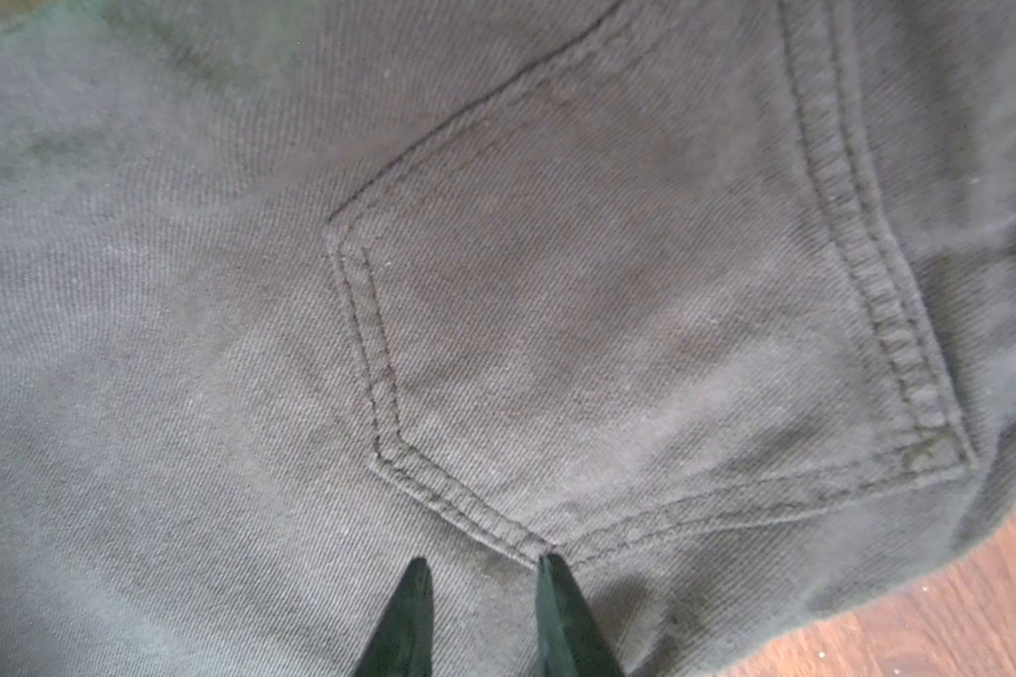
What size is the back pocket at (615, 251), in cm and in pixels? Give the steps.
True span ≈ 12.7 cm
Edges: (352, 324), (873, 180)
Span in pixels = √((873 - 352)² + (324 - 180)²) = 541 px
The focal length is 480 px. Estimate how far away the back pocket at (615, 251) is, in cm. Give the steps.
Distance from the camera = focal length × true span / span in pixels = 480 × 12.7 / 541 = 11.3 cm
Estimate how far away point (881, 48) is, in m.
0.10
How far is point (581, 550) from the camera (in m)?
0.14
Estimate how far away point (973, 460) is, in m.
0.12
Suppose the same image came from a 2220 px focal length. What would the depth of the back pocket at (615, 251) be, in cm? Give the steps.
Distance from the camera = focal length × true span / span in pixels = 2220 × 12.7 / 541 = 52.1 cm
